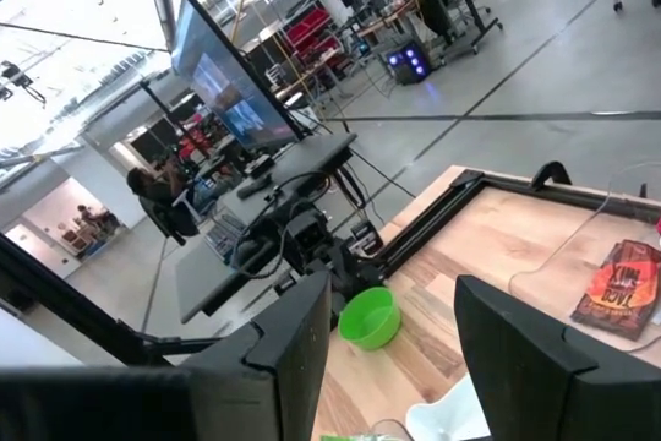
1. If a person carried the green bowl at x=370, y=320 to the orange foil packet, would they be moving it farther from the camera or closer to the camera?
Closer
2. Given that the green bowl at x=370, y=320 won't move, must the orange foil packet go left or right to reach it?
Left
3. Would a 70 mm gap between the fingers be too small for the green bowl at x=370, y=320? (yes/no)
Yes
